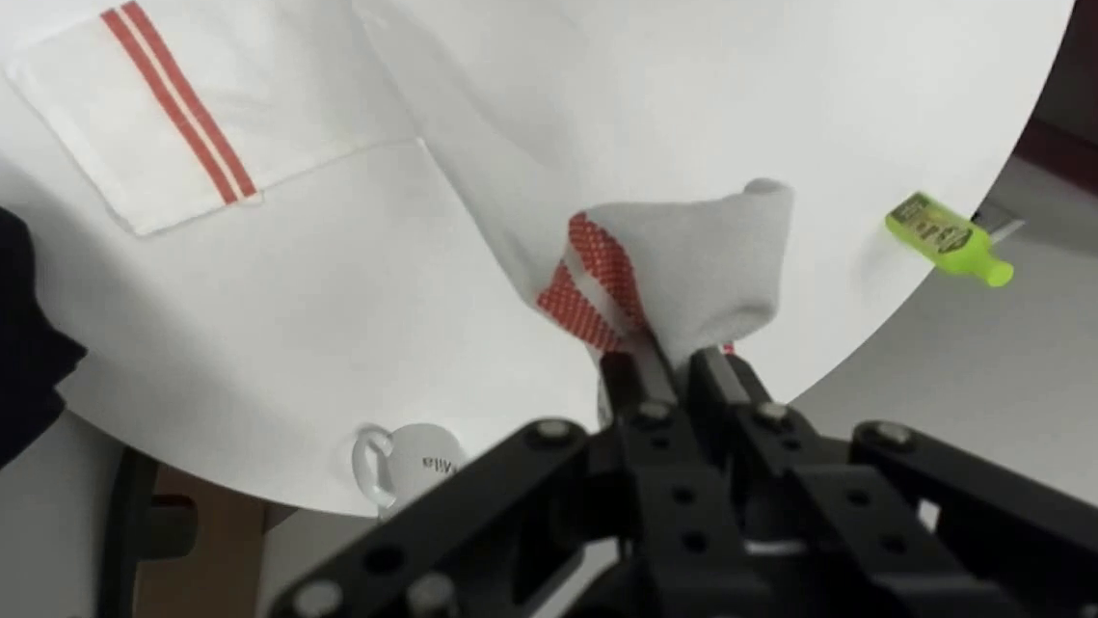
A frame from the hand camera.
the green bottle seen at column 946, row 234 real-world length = 11.6 centimetres
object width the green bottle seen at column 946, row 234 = 4.8 centimetres
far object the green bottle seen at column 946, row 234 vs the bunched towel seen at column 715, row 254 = the green bottle
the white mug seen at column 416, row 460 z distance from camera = 65.6 centimetres
